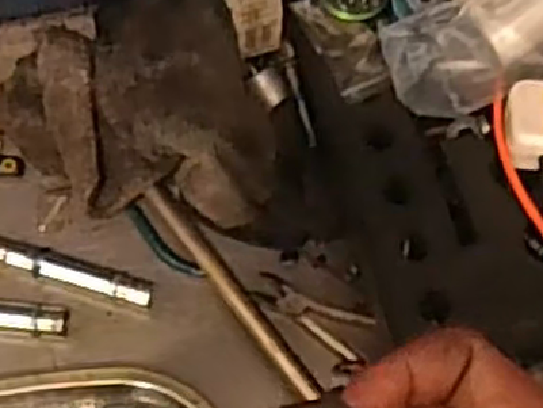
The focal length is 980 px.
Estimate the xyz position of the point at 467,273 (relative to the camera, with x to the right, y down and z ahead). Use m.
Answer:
(0.106, 0.037, 0.531)

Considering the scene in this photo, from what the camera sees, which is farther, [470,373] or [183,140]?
[183,140]

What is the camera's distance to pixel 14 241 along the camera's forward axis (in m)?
0.59

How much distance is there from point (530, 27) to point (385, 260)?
6.11 inches

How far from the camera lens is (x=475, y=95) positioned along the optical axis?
0.56 metres

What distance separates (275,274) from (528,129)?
0.17 metres

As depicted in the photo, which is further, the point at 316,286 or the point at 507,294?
the point at 316,286

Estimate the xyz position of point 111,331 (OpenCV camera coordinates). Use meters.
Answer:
(-0.094, 0.075, 0.581)

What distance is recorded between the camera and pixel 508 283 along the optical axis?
0.53 meters

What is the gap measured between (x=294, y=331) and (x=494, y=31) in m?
0.21

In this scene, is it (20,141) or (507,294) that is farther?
(20,141)

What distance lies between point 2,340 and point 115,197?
10.7 cm

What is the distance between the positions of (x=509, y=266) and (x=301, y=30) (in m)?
0.19

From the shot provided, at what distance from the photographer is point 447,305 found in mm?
521

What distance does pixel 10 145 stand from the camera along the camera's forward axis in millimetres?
617

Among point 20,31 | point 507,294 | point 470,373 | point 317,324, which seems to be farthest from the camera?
point 20,31

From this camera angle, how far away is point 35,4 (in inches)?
24.83

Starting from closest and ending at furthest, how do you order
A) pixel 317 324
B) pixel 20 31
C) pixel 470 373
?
pixel 470 373, pixel 317 324, pixel 20 31

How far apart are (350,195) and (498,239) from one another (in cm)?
8.7

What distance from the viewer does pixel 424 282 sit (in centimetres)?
52.9

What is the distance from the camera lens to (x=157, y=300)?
588 millimetres

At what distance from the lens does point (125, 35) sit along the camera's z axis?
0.58 m

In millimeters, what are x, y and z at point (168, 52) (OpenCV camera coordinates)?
(-61, -90, 578)
